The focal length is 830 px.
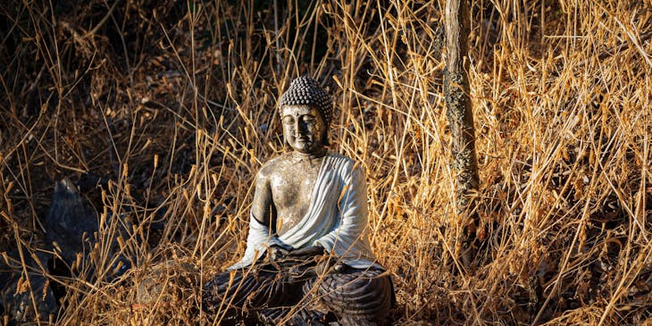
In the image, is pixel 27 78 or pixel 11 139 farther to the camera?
pixel 27 78

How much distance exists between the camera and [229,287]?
3.01m

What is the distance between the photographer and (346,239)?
11.1ft

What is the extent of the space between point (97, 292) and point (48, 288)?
3.67 ft

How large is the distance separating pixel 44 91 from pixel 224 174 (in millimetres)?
2533

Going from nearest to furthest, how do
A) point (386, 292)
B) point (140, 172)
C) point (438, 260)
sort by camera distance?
1. point (386, 292)
2. point (438, 260)
3. point (140, 172)

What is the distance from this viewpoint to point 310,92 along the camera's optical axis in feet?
11.3

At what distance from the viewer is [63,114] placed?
6258mm

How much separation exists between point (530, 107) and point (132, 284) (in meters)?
2.07

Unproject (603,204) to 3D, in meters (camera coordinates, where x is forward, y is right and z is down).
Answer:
(4.34, 1.44, 0.21)

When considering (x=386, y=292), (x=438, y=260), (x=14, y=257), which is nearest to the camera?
(x=386, y=292)

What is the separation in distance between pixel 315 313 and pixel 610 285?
4.15 ft

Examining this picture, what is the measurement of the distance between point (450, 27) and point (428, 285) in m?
1.27

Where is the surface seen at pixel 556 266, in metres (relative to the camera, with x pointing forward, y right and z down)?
(4.21, 1.17, 0.52)

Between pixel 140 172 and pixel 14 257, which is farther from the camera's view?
pixel 140 172

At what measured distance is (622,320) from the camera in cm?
368

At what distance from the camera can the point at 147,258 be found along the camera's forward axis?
3.29m

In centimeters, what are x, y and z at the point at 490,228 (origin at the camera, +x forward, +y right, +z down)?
(424, 84, 33)

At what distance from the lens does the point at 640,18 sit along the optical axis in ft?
14.4

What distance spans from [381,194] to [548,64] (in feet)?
3.89

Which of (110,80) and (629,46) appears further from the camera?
(110,80)

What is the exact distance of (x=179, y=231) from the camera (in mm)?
5480

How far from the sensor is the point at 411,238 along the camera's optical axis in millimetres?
4230
